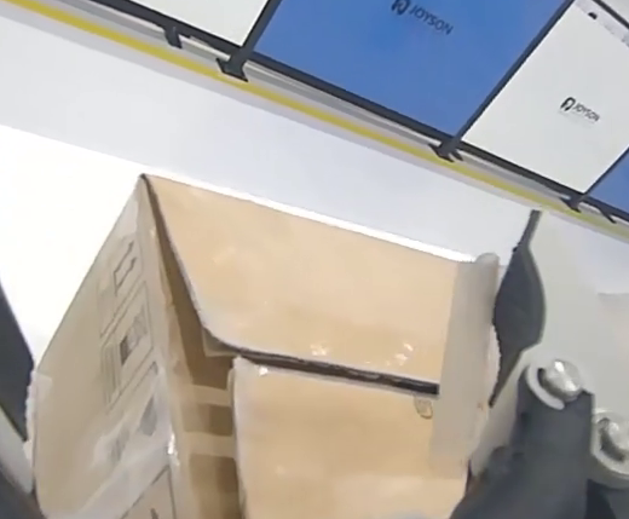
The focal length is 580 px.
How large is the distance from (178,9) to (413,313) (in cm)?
235.0

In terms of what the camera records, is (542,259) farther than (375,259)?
No

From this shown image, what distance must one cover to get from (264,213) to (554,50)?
3.324m

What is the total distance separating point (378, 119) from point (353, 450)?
10.280ft

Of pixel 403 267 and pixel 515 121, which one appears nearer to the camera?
pixel 403 267

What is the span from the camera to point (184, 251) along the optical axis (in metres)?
0.236

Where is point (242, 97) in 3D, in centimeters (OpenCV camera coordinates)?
(-30.9, -71.2, 247.1)

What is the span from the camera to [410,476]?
0.223 metres

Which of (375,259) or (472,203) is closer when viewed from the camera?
(375,259)

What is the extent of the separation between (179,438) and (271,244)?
0.380ft

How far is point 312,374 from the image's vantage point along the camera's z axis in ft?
0.740

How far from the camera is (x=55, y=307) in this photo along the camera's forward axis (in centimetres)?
38.5

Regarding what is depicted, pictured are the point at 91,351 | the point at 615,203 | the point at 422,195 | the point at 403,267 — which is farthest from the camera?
the point at 615,203

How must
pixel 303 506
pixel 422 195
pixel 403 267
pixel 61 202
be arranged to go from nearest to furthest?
pixel 303 506
pixel 403 267
pixel 61 202
pixel 422 195

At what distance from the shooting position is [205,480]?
0.182 metres

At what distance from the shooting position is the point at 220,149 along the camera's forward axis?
206.4 centimetres

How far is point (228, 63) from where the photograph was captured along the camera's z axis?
2.541m

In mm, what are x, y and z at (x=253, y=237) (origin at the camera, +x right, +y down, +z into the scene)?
(-29, -10, 276)

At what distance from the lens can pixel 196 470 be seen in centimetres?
18.1

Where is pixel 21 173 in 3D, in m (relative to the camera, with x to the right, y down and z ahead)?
(-0.245, -0.070, 0.454)

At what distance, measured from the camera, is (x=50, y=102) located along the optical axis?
1.652 metres

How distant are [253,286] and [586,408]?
174 millimetres

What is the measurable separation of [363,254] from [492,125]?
10.939 ft
